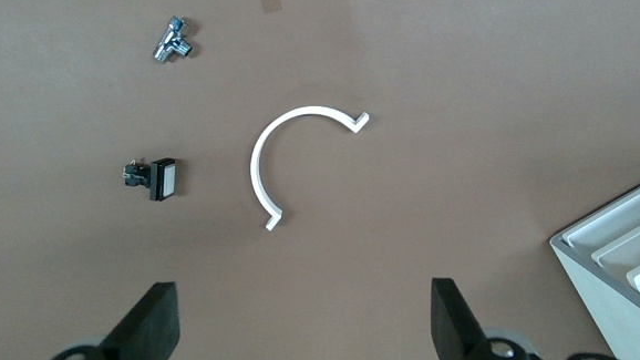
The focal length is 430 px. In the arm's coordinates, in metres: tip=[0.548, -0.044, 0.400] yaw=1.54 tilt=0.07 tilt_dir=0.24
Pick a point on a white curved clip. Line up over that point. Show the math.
White curved clip: at (321, 111)
Spot straight below the gripper: (320, 127)
Error right in the picture: about 0.002 m
Error up in the picture: about 0.022 m
Picture right, in the arm's axes = (cos(yaw), sin(yaw)) = (cos(1.54), sin(1.54)) = (0.031, 1.000)
Picture up, in the arm's axes = (-sin(yaw), cos(yaw)) = (-1.000, 0.031)
Move = error right * picture right + error up * picture up = 0.002 * (0.031, 1.000) + 0.022 * (-1.000, 0.031) = (-0.022, 0.003) m
Goal = tip + move = (0.548, -0.044) + (-0.022, 0.003) = (0.526, -0.041) m
Distance to move = sqrt((-0.022)^2 + 0.003^2) = 0.022 m
Already lined up (within 0.02 m)? 0.022 >= 0.02, so no
